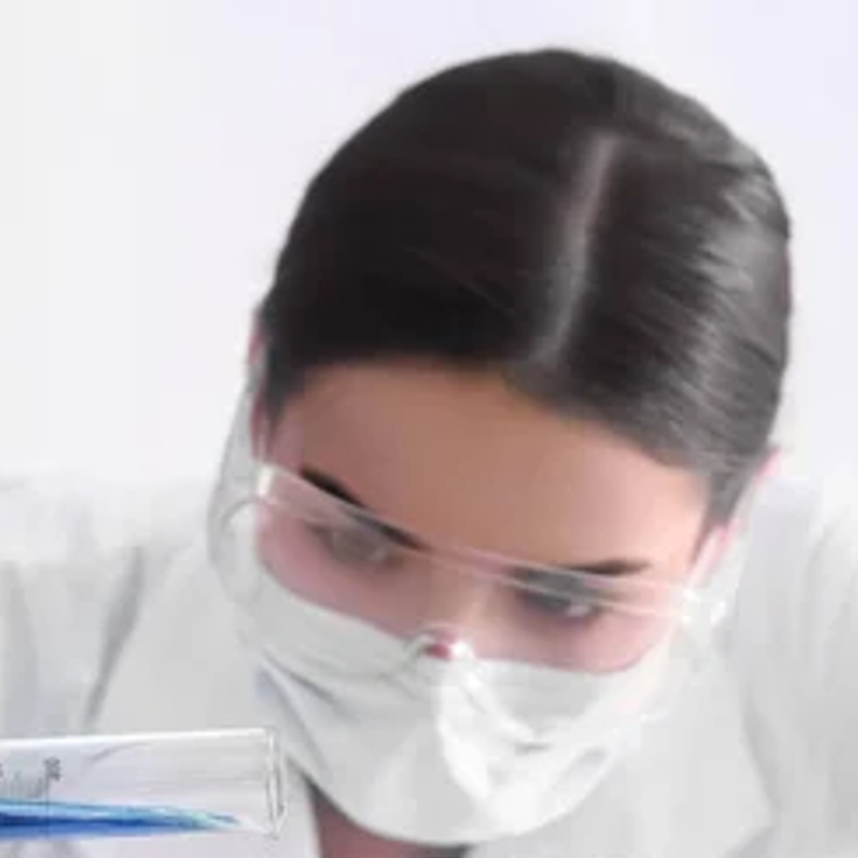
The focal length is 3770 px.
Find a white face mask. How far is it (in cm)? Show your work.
Pixel: (436, 726)
Edge pixels: (260, 684), (614, 761)
Size in pixels = √((614 - 260)² + (761 - 684)²) = 362 px
Physical size ≈ 13.7 cm
Depth = focal length · physical size / size in pixels = 3770 · 13.7 / 362 = 142.7 cm
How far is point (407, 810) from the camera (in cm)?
143.4
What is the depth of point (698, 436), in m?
1.417
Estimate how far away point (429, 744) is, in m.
1.407
